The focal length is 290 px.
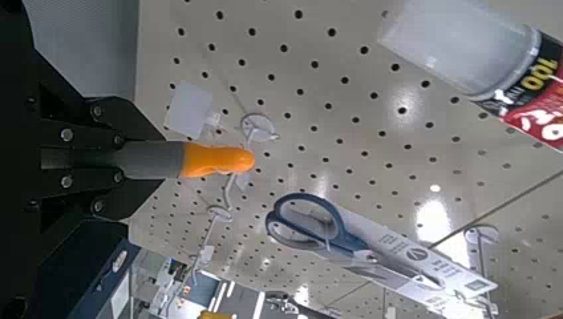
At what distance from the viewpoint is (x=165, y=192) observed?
1.337 ft

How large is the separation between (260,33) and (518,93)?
7.10 inches

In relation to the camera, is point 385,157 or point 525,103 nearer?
point 525,103

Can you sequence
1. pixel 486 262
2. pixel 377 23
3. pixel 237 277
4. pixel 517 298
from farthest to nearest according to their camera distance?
pixel 237 277 > pixel 517 298 > pixel 486 262 > pixel 377 23

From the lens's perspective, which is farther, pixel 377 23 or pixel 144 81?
pixel 144 81

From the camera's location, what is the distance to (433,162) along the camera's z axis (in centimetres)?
28.0

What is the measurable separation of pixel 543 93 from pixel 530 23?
114 mm

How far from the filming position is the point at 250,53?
0.25m

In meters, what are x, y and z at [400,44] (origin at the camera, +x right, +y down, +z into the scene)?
(0.050, -0.051, 0.124)

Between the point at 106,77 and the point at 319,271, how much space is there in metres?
0.41

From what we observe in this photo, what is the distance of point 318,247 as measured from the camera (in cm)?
26.1

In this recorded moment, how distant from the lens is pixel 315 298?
543mm

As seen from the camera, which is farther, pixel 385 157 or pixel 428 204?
pixel 428 204

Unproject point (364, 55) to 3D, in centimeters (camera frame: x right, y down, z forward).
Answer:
(6.4, -8.5, 22.7)

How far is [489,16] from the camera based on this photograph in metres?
0.12

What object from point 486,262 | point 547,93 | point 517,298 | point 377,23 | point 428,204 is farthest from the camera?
point 517,298

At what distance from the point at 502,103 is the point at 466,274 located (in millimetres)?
180

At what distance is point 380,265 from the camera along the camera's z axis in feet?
0.86

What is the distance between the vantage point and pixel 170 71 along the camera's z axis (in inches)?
10.87

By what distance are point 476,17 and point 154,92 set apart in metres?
0.28

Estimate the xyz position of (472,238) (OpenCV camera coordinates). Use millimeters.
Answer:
(225, 90, 340)

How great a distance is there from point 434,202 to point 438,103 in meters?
0.13

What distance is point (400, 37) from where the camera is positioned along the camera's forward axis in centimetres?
12.0
